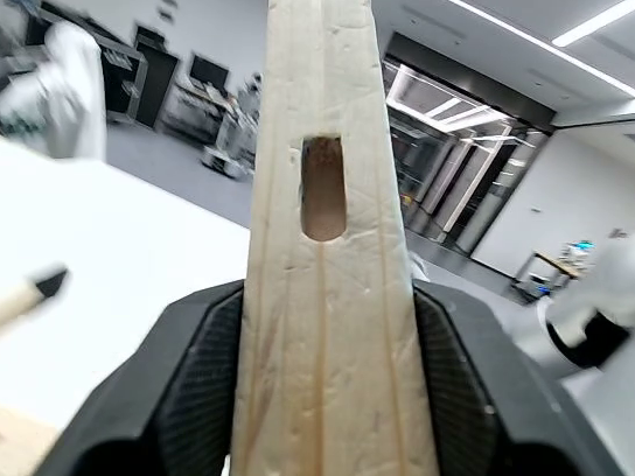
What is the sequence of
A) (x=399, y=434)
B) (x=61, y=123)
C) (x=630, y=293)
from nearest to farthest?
(x=399, y=434) < (x=630, y=293) < (x=61, y=123)

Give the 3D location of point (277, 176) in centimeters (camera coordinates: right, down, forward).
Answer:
(-1.1, -1.6, 9.7)

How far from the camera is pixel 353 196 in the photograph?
9.2 cm

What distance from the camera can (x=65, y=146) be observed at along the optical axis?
4.181ft

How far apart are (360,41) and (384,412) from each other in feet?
0.370

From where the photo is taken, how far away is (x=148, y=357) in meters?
0.059

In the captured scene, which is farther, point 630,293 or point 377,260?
point 630,293

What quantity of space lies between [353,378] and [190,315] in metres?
0.035

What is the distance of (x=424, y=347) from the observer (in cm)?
7.4

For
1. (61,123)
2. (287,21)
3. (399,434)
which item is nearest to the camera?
(399,434)

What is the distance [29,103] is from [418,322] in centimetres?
151.8

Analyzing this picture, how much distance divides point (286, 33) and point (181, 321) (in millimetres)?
106

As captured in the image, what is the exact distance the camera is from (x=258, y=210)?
93 mm

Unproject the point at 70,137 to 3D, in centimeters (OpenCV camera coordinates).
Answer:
(-85.3, -34.6, 127.4)

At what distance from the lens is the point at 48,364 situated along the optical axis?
0.306 meters

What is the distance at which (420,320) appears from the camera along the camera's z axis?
0.077 metres

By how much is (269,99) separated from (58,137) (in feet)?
4.802

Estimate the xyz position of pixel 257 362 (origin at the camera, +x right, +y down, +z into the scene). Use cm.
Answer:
(-1.3, 2.7, 7.4)

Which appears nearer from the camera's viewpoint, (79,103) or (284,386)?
(284,386)

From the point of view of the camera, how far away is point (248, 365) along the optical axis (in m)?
0.074

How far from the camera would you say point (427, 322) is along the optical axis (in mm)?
73

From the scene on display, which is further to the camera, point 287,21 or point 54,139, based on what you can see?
point 54,139

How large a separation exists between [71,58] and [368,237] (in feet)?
5.134
